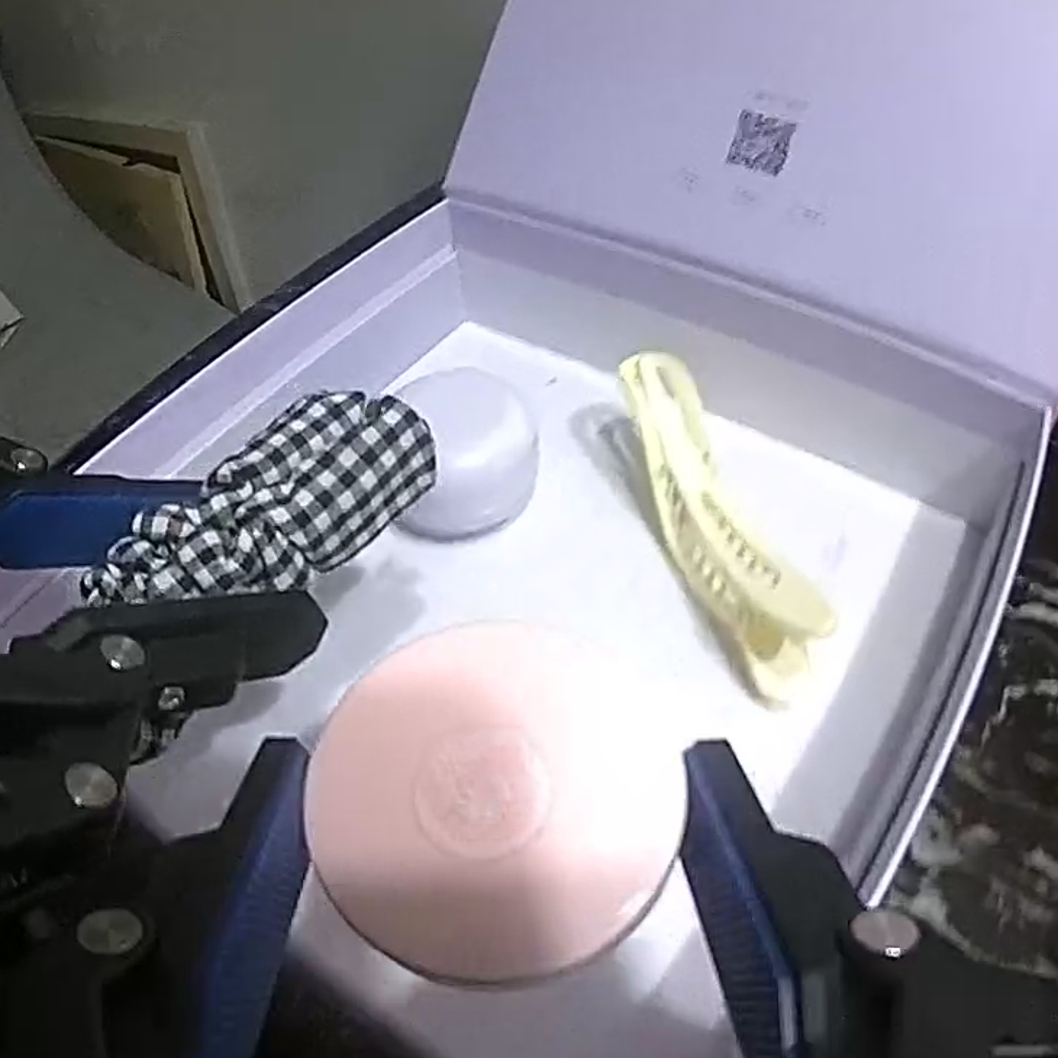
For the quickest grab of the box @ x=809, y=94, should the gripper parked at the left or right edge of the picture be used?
right
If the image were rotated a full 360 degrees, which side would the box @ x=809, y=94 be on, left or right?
right
